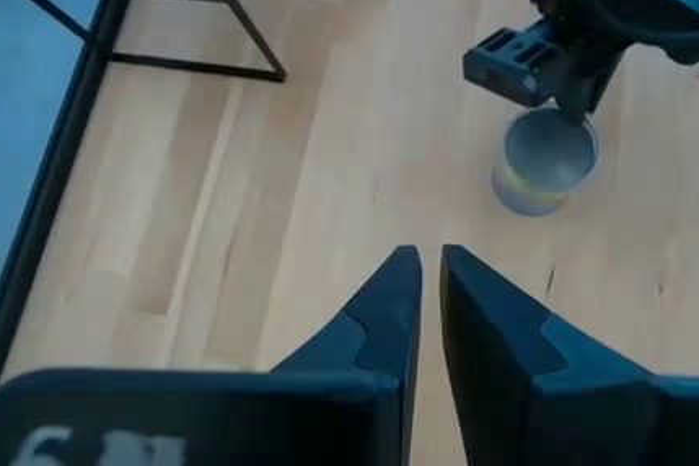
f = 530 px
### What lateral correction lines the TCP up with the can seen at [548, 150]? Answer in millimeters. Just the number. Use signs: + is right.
+113

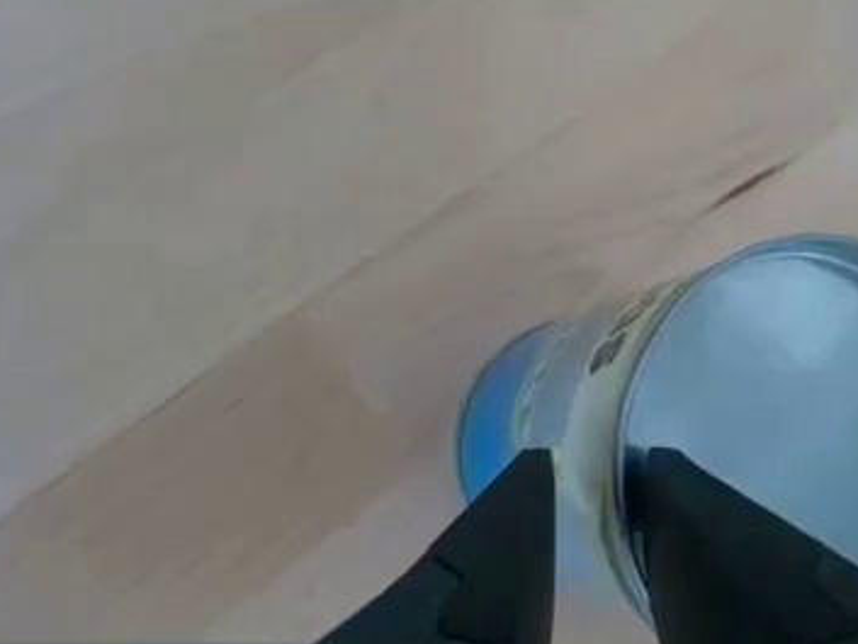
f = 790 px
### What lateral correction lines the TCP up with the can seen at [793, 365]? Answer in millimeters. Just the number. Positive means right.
+34

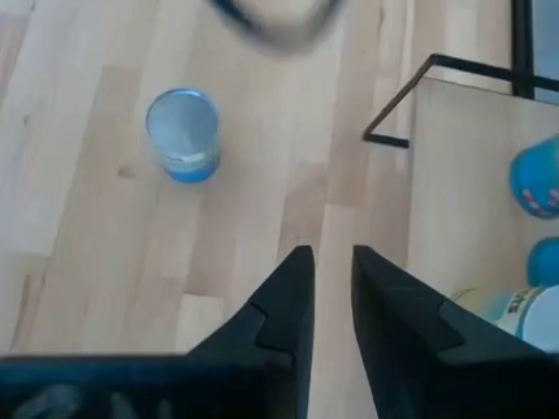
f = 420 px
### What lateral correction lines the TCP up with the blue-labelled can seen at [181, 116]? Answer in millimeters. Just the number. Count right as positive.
-112

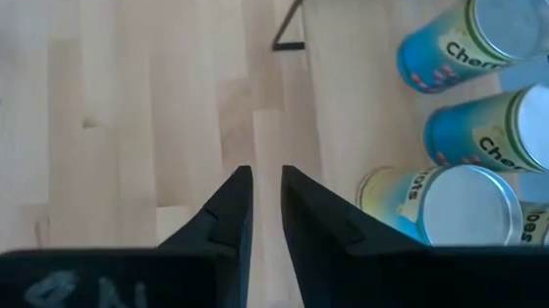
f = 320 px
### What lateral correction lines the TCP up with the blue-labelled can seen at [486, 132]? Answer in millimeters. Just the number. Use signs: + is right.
+182

